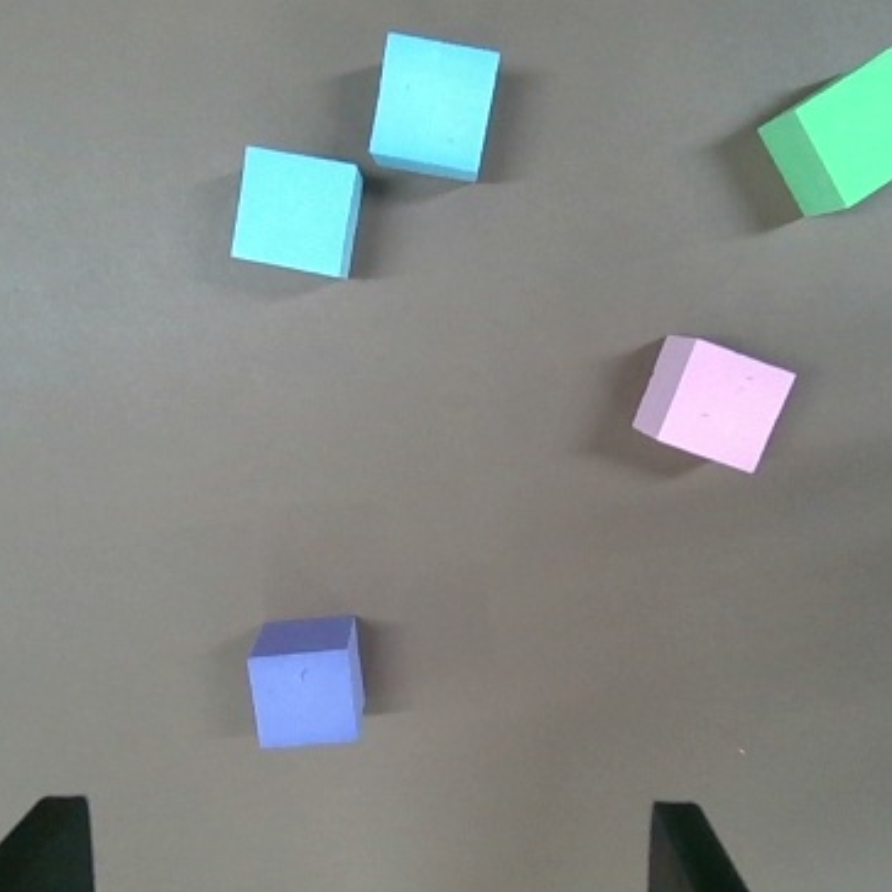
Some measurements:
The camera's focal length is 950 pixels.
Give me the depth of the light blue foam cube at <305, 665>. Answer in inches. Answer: Close to 22.2 inches.
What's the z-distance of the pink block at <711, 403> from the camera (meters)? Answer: Roughly 0.526 meters from the viewpoint.
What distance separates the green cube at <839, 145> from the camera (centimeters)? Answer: The camera is 49.9 centimeters from the green cube at <839, 145>.
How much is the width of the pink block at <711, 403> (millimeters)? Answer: Just about 74 millimeters.
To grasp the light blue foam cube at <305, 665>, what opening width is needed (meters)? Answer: Close to 0.067 meters.
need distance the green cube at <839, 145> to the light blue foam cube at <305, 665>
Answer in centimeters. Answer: Close to 41.3 centimeters.
